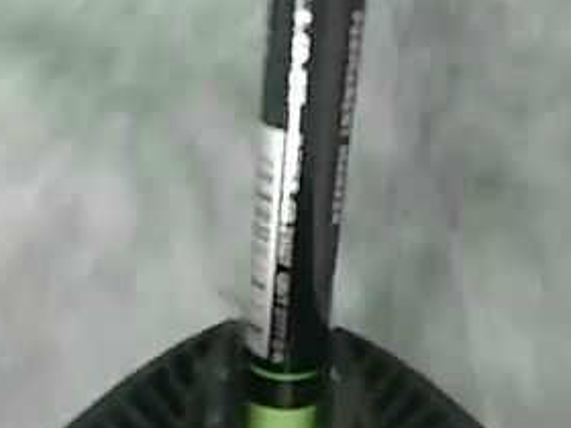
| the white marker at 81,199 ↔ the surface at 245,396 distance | Can't see any white marker |
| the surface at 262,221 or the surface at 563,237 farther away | The surface at 563,237 |
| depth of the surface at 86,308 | 15.8 centimeters |
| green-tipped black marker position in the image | 302,90 |
